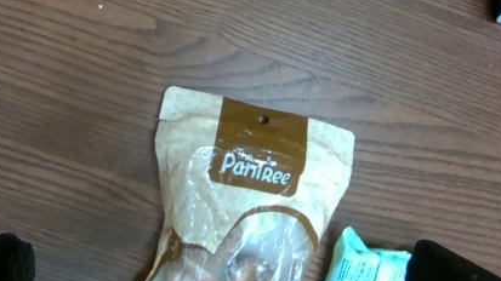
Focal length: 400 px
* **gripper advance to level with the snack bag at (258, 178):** 0.17 m
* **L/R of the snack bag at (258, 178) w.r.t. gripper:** Right
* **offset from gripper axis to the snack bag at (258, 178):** Right by 0.03 m, down by 0.09 m
